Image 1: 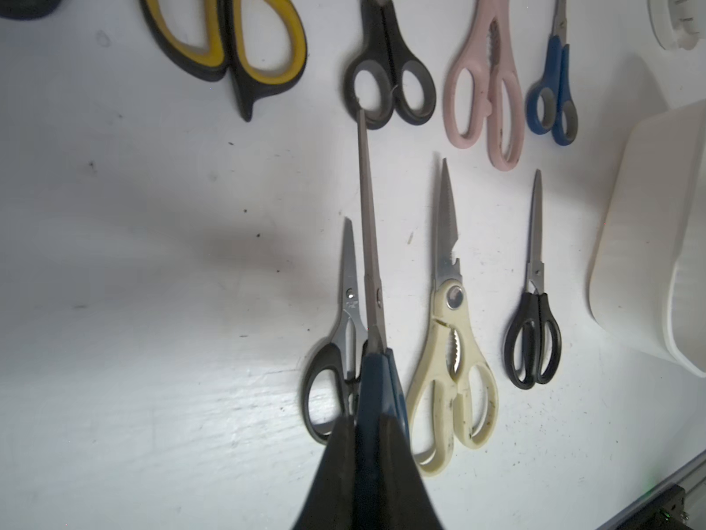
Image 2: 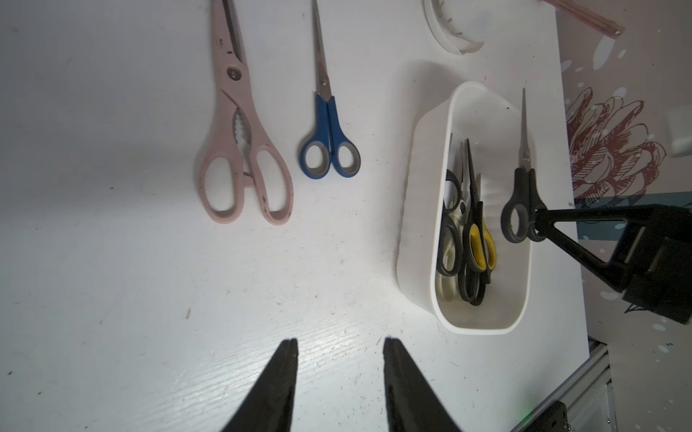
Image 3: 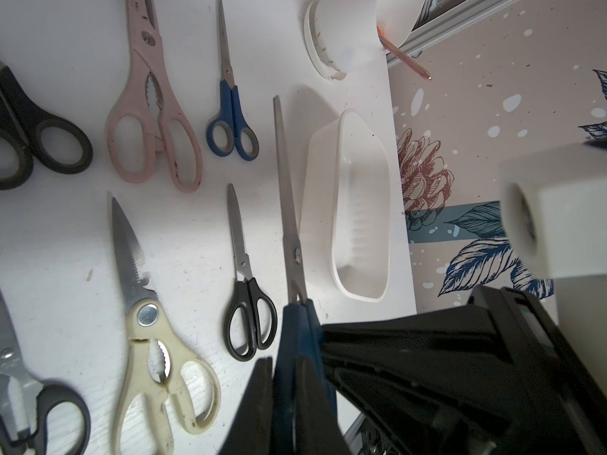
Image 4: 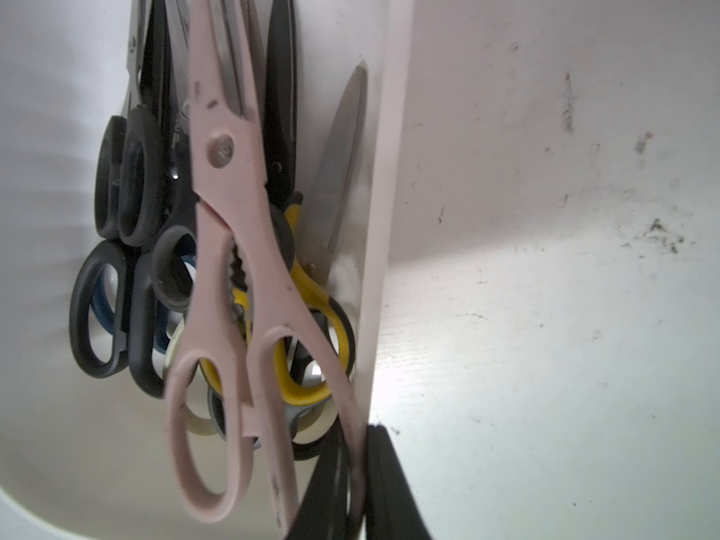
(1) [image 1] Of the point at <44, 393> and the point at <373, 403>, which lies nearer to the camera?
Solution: the point at <373, 403>
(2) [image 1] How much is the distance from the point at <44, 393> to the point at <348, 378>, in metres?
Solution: 0.129 metres
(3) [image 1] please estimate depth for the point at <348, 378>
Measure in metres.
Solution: 0.175 metres
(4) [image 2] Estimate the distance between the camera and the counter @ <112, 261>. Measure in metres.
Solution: 0.169 metres
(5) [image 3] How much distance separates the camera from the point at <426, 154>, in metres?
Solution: 0.724 metres
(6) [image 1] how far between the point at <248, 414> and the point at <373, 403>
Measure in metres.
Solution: 0.090 metres
